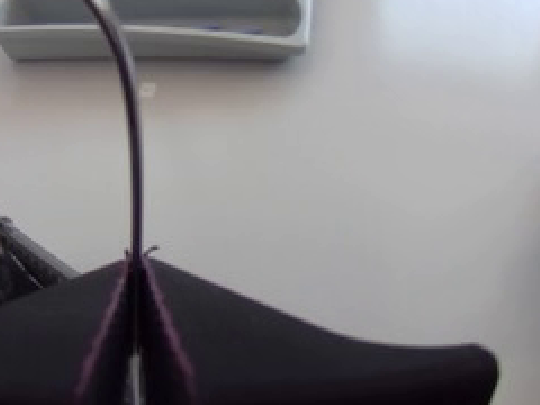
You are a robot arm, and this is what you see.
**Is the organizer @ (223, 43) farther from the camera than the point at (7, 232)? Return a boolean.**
True

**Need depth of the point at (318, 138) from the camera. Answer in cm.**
About 42.6 centimeters.

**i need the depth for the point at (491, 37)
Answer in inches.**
About 19.2 inches.

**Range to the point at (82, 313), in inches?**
About 2.7 inches.

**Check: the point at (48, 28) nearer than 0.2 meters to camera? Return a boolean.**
False

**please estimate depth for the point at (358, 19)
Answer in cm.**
About 51.5 centimeters.

